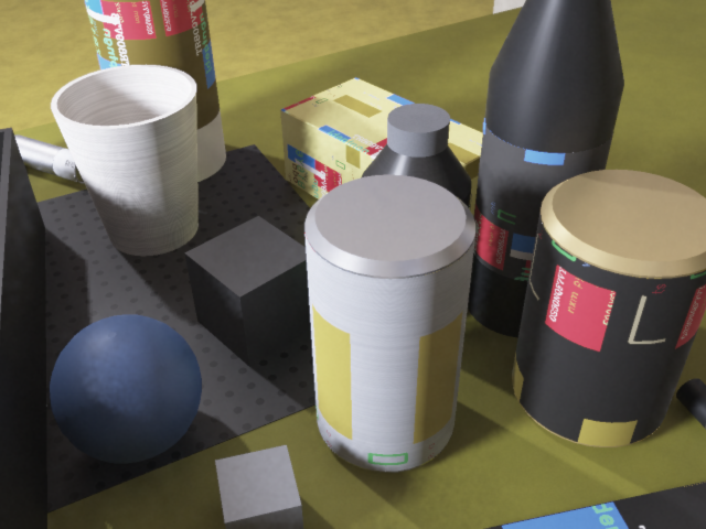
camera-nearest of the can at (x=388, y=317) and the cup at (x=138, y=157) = the can
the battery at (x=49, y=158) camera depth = 53.4 centimetres
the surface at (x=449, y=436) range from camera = 34.9 centimetres
